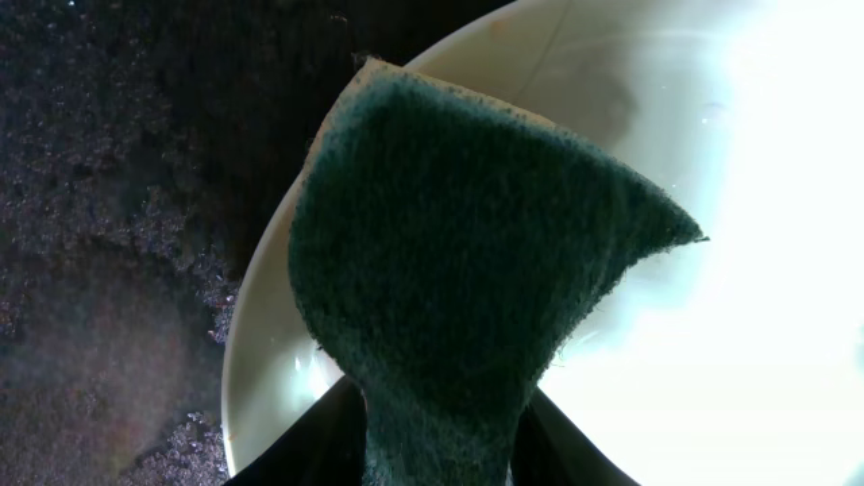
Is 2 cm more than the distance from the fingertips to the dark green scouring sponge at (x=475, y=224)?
No
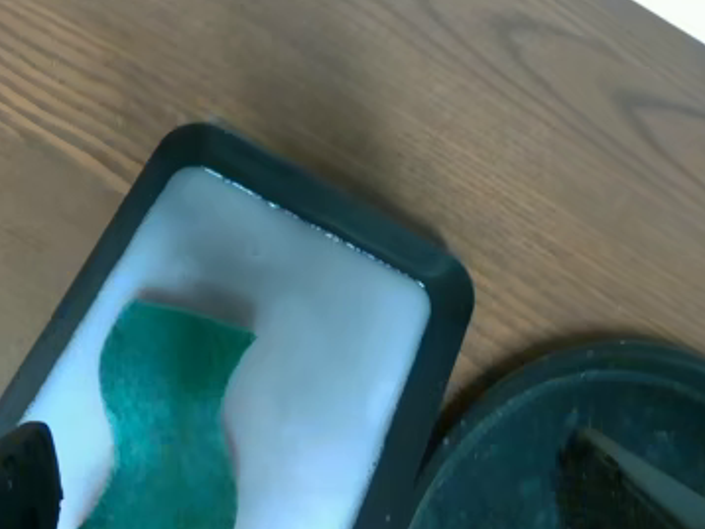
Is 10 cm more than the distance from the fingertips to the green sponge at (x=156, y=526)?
No
